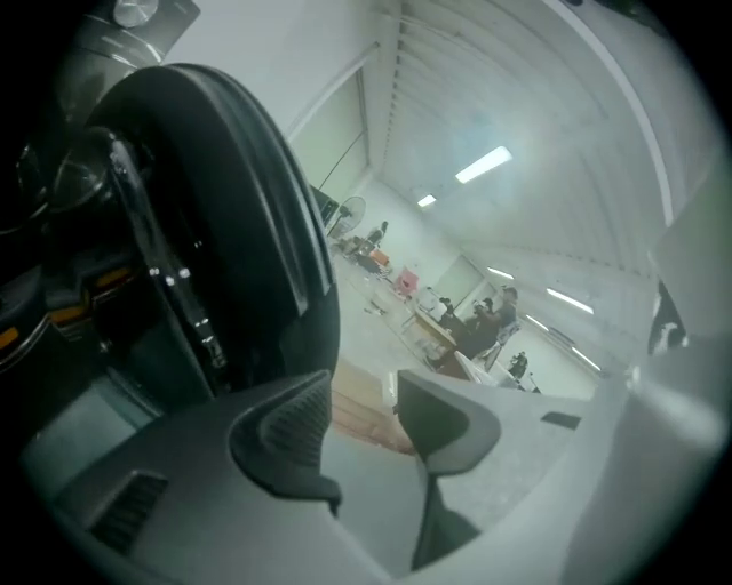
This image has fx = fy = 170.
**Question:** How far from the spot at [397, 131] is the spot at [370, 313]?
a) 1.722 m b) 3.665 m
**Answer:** b) 3.665 m

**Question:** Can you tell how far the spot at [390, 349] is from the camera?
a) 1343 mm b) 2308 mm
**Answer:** b) 2308 mm

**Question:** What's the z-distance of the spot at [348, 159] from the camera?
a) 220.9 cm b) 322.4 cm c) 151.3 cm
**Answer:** b) 322.4 cm

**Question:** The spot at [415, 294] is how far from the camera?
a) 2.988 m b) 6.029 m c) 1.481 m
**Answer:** b) 6.029 m

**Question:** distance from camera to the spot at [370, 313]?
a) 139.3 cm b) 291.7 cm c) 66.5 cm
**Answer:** b) 291.7 cm

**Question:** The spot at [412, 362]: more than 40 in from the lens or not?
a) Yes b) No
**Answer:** a) Yes

